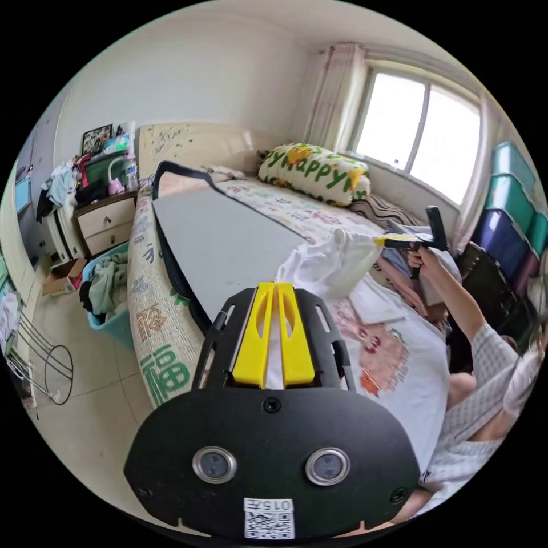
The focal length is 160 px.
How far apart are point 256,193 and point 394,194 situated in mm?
1376

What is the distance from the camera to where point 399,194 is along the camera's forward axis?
46.93 inches

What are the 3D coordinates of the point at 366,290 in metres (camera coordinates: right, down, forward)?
(0.272, 0.036, 0.443)

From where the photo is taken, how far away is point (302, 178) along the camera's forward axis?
126.5 cm

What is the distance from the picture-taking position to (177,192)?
89.8cm

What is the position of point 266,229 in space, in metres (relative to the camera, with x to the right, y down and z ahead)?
(-0.042, -0.195, 0.615)

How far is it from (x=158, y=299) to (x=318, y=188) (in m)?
1.41

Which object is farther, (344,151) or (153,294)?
(344,151)

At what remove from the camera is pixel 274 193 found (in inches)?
46.08

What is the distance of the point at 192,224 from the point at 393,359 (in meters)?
0.77

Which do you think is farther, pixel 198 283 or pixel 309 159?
pixel 309 159

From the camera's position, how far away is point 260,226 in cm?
63.2

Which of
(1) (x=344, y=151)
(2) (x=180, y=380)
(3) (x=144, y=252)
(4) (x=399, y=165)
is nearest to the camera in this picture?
(2) (x=180, y=380)

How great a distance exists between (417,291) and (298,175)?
4.307ft

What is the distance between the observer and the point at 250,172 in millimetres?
1664

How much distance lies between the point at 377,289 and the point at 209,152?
6.307ft

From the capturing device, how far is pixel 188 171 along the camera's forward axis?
3.107 feet

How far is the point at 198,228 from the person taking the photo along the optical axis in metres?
0.55

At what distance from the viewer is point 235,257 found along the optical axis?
17.61 inches

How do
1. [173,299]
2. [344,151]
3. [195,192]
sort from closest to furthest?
[173,299] → [195,192] → [344,151]

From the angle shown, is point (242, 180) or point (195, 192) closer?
point (195, 192)

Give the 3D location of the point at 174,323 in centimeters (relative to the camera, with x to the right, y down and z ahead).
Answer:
(-20.6, 9.0, 27.8)

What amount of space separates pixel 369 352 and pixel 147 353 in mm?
444
